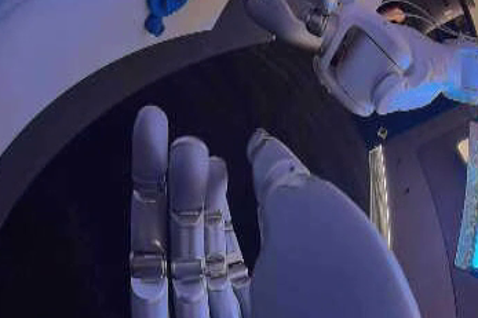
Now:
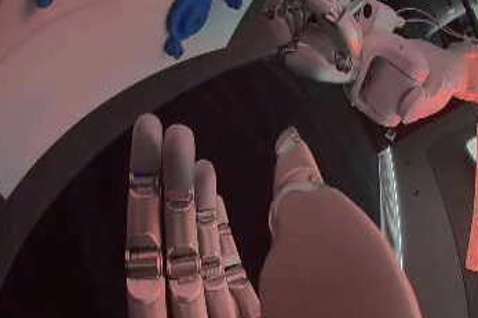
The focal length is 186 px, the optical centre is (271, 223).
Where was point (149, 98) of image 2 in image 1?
[131, 77]
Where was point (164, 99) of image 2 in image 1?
[147, 80]
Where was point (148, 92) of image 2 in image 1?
[129, 71]
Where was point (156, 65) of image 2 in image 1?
[136, 42]
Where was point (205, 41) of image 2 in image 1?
[189, 21]
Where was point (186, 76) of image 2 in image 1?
[170, 57]
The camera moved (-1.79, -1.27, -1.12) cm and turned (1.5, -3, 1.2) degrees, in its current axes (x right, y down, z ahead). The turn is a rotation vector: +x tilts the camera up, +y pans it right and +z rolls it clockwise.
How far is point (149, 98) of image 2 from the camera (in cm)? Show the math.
Same point in image 1: (131, 77)
Lens distortion: too large to triangulate
Estimated depth ≈ 24.0 cm
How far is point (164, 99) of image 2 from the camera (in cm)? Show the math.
Same point in image 1: (147, 80)
Lens distortion: too large to triangulate
Estimated depth ≈ 28.5 cm
